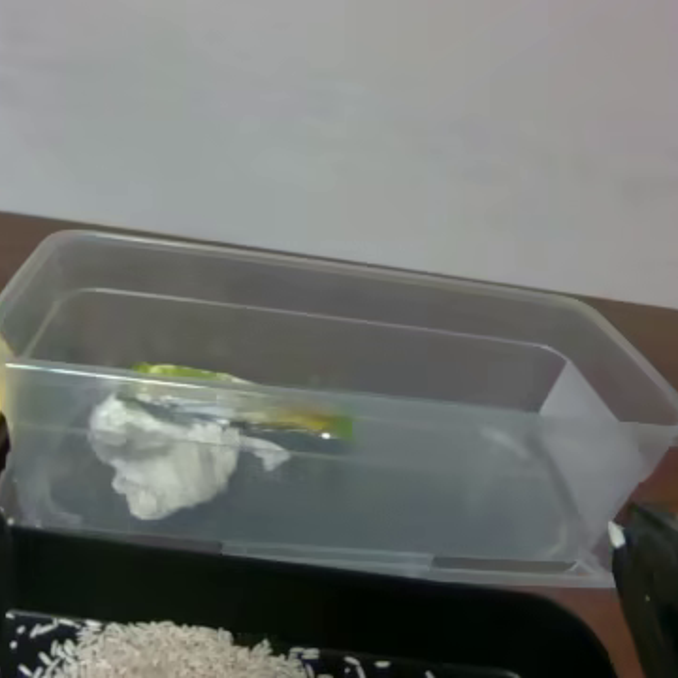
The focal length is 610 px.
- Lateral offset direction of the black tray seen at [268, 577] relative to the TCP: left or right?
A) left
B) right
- A
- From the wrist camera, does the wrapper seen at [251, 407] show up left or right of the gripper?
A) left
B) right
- A
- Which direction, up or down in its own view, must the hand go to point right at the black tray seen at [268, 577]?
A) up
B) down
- B
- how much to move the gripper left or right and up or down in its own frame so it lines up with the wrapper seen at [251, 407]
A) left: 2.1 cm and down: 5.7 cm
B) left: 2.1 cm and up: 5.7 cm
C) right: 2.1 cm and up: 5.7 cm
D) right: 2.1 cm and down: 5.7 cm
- A
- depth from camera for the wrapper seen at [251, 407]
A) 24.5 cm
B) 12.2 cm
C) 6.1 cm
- A
